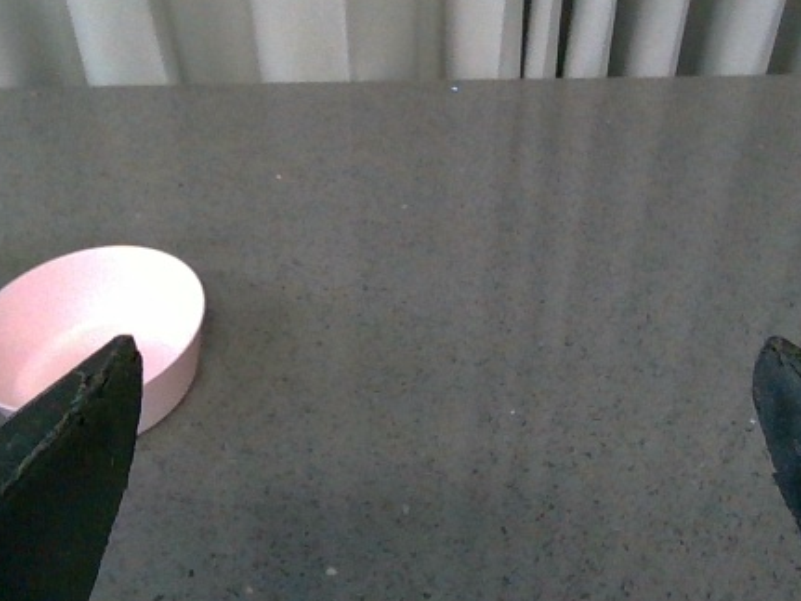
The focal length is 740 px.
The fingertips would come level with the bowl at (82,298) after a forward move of 27.1 centimetres.
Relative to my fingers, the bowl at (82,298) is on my left.
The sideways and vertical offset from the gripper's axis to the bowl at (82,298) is 19.0 centimetres to the left and 20.5 centimetres down.
